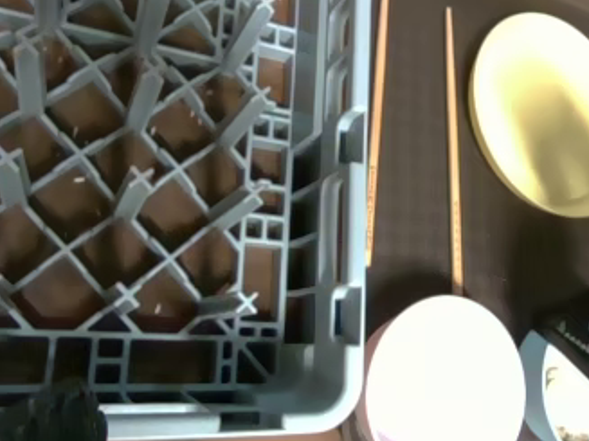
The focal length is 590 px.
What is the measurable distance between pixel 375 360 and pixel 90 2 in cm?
27.2

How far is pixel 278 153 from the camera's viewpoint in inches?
15.38

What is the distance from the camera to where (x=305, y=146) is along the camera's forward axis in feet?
1.22

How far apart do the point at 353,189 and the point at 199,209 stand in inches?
4.20

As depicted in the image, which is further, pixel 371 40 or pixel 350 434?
pixel 371 40

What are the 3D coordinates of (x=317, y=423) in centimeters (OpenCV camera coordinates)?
(1.2, 9.4, 27.4)

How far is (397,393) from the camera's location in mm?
393

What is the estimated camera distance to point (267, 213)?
1.249ft

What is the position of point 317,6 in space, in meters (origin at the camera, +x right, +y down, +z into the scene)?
(0.016, -0.139, 0.376)

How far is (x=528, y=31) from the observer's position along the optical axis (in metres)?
0.49

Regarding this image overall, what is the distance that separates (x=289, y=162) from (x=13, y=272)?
166 millimetres

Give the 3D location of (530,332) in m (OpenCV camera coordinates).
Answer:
(0.184, 0.087, 0.438)

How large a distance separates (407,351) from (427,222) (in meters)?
0.10

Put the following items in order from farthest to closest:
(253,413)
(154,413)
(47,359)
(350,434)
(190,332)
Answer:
(350,434) > (190,332) > (47,359) > (253,413) > (154,413)

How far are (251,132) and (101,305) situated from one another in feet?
0.44

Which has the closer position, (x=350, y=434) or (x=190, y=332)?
(x=190, y=332)

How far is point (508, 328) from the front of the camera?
1.440 ft

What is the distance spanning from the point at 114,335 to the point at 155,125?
12.6 centimetres

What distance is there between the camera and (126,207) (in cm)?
31.8

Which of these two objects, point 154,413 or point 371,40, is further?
point 371,40

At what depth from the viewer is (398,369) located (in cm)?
39.1

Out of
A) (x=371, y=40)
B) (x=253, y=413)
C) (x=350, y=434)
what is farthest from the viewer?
(x=371, y=40)

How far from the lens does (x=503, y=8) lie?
49.9 cm
